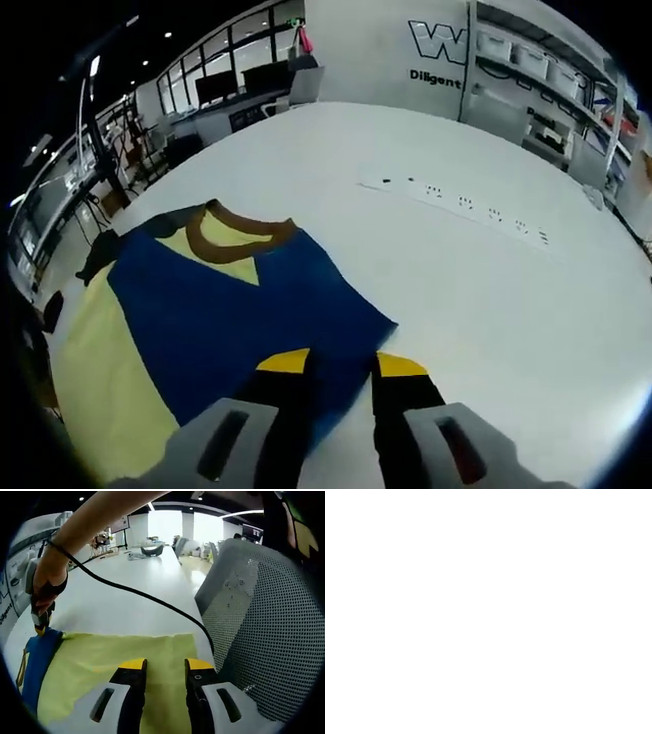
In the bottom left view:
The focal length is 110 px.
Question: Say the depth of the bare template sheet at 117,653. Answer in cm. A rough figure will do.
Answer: about 13 centimetres

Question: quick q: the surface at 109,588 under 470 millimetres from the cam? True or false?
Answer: true

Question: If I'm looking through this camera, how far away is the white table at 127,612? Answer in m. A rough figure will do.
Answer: about 0.20 metres

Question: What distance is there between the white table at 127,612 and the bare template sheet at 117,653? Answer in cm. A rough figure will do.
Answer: about 9 centimetres

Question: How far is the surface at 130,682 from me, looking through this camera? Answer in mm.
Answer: about 68 millimetres

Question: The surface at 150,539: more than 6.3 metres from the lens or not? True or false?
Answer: false

